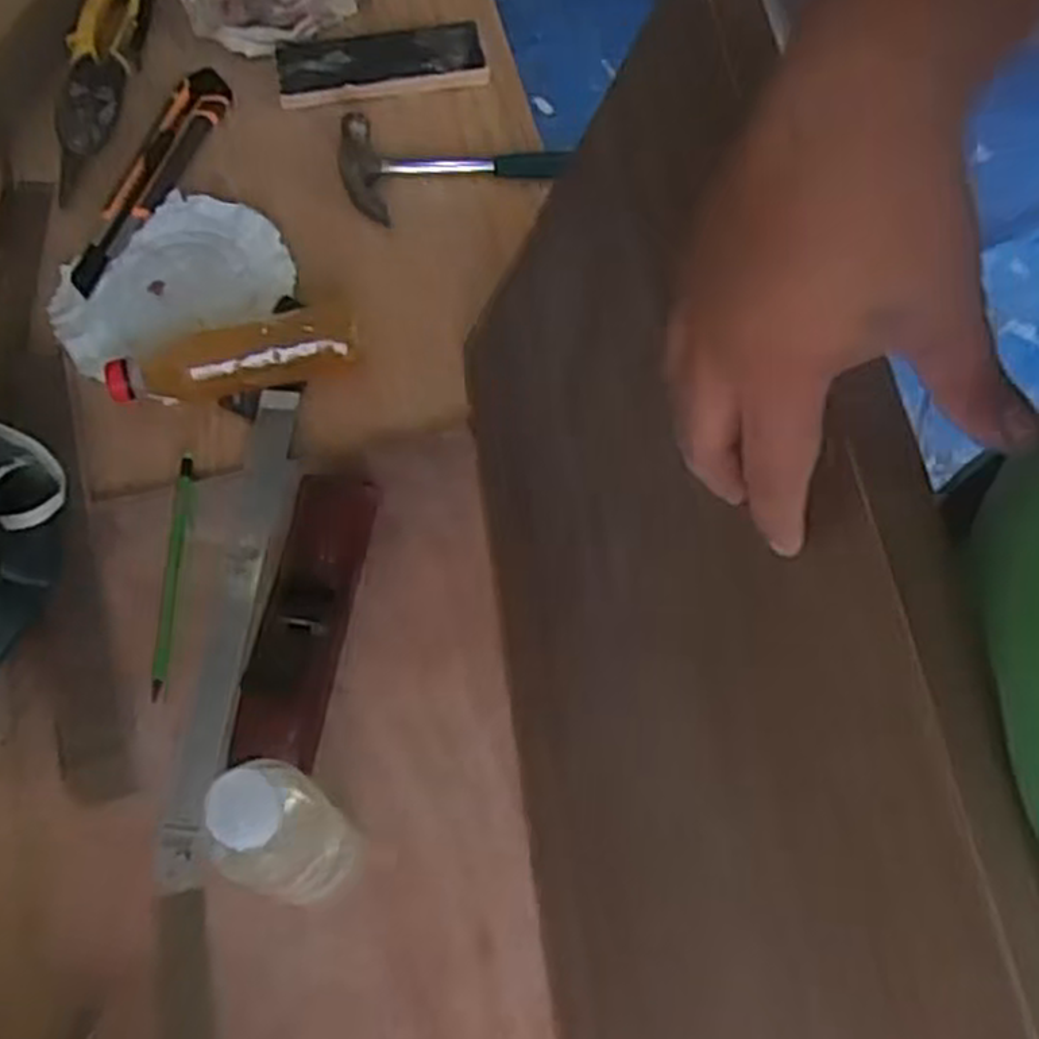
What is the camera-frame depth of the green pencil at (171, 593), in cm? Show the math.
Edges: (189, 456), (156, 701)
True size across the line of sight: about 16.3 cm
Apparent size = sqrt((189 - 156)^2 + (701 - 456)^2) = 247 px
Focal length: about 1050 px
Distance from the camera = focal length * true size / apparent size = 1050 * 16.3 / 247 = 69.3 cm
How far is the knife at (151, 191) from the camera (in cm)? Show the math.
Edges: (219, 74), (73, 287)
True size across the line of sight: about 20.8 cm
Apparent size = sqrt((219 - 73)^2 + (287 - 74)^2) = 258 px
Distance from the camera = focal length * true size / apparent size = 1050 * 20.8 / 258 = 84.7 cm
